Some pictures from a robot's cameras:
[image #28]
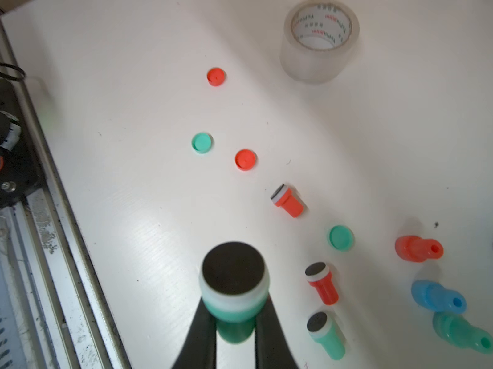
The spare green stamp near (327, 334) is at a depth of 203 millimeters.
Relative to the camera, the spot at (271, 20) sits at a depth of 338 millimeters.
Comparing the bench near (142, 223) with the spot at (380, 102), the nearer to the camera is the bench near (142, 223).
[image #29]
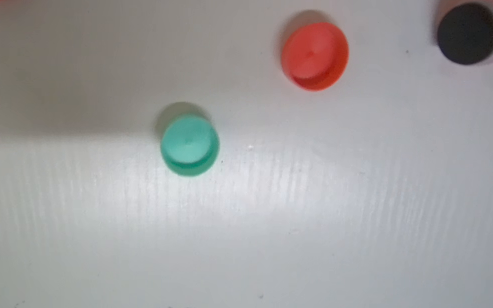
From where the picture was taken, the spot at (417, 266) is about 212 millimeters away.
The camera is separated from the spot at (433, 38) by 166 millimeters.
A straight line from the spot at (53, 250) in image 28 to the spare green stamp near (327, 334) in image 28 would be 327 millimeters long.
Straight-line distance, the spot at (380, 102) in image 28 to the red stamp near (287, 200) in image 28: 194 millimeters.
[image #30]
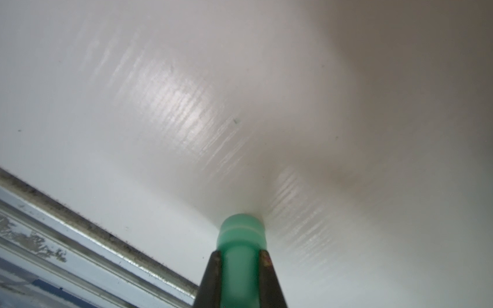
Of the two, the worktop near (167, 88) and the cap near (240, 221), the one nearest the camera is the worktop.
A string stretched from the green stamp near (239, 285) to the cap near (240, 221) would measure 29 millimeters.
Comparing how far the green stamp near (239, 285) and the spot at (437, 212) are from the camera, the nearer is the green stamp near (239, 285).
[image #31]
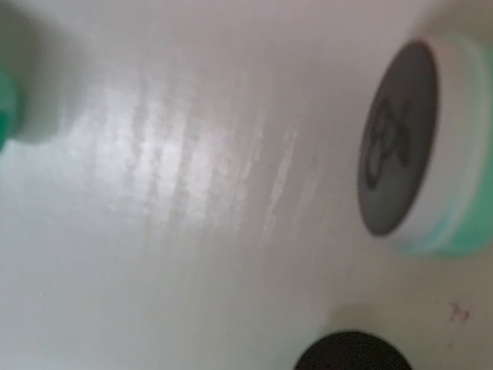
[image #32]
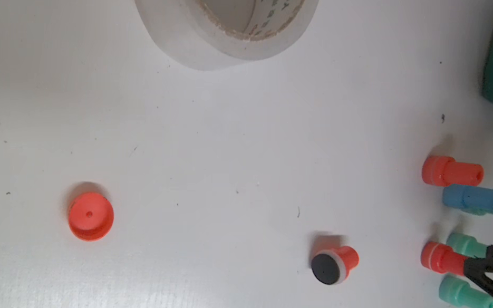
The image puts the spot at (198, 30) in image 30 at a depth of 70 millimeters.
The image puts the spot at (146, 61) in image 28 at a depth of 319 millimeters.
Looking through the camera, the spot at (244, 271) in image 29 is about 184 millimeters away.
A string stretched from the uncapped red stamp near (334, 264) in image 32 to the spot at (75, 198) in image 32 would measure 199 millimeters.
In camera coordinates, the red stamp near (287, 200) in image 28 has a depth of 242 millimeters.
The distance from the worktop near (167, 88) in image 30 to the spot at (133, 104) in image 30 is 17 millimeters.
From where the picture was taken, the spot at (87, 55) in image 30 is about 72 millimeters away.
